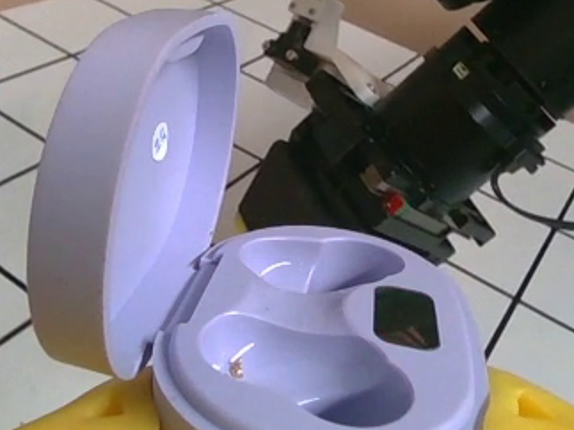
(1) Depth-wise, which is further back, the lavender rounded plastic charging case at column 306, row 358 or the surface at column 7, row 295?
a) the surface at column 7, row 295 b) the lavender rounded plastic charging case at column 306, row 358
Solution: a
(2) Is the surface at column 459, row 84 at a shallower depth than the surface at column 514, row 340?
a) No b) Yes
Solution: b
(3) how far is the lavender rounded plastic charging case at column 306, row 358 from the surface at column 514, row 340 in real life
a) 17.0 cm b) 37.0 cm
Solution: b
(4) please estimate depth for the surface at column 402, row 212
a) 27.4 cm b) 57.7 cm c) 13.0 cm d) 6.2 cm
Solution: a
(5) what depth is the surface at column 553, row 212 at
a) 54.4 cm b) 165.7 cm c) 114.3 cm d) 78.8 cm
Solution: a
(6) The surface at column 7, row 295 to the surface at column 459, row 84, how far?
a) 4.7 cm b) 8.3 cm c) 14.6 cm d) 25.7 cm
Solution: d
